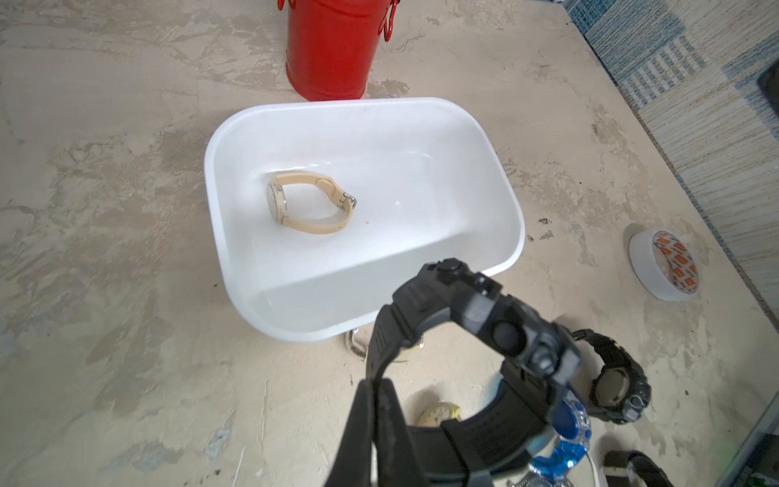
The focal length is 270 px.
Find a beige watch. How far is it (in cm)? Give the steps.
Position in the image: (339, 197)
Endpoints: (267, 192), (352, 213)
Span in pixels = sqrt((352 - 267)**2 + (213 - 192)**2) = 88 px
Real span ~ 7.5 cm
Depth = focal length * real span / span in pixels = 270 * 7.5 / 88 = 23.0 cm
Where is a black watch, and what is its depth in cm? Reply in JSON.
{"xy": [620, 394], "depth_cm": 24.1}
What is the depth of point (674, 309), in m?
0.357
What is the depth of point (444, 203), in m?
0.297
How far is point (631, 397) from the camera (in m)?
0.233
